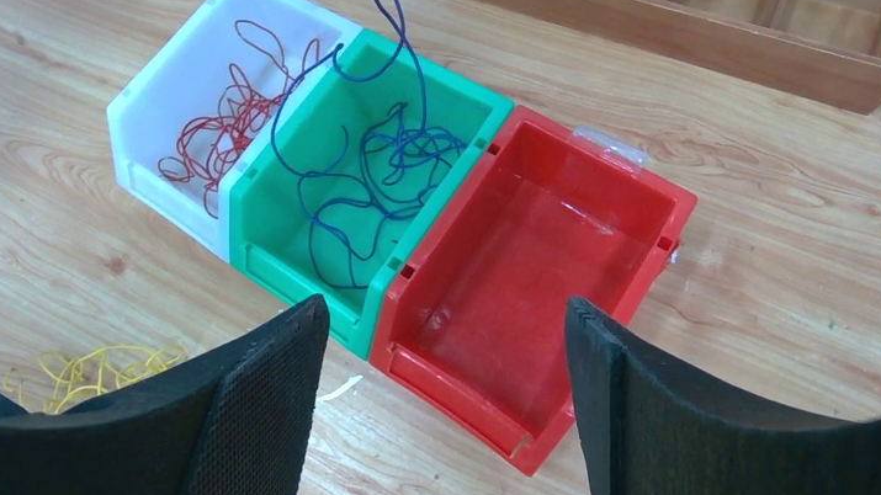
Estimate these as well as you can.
<question>The spot occupied by the wooden tray at <689, 47> is where the green bin at <440, 74> needs to end up; what move in the camera's left/right, up/down and forward/back directions gets it there?
A) left by 183 mm; up by 39 mm; forward by 58 mm
B) left by 183 mm; down by 39 mm; forward by 58 mm
C) right by 183 mm; down by 39 mm; forward by 58 mm
D) right by 183 mm; up by 39 mm; forward by 58 mm</question>
<answer>D) right by 183 mm; up by 39 mm; forward by 58 mm</answer>
<question>Which horizontal side of the robot's hand does the red bin at <516, 267> occupy in the photo?
A) right
B) left</question>
<answer>A) right</answer>
<question>Considering only the vertical axis of the image, is the wooden tray at <689, 47> down or up from the red bin at <516, 267>?
A) up
B) down</question>
<answer>A) up</answer>
<question>Moving forward 100 mm, would the gripper's fingertips go farther than the red bin at <516, 267>?
A) No
B) Yes</question>
<answer>A) No</answer>
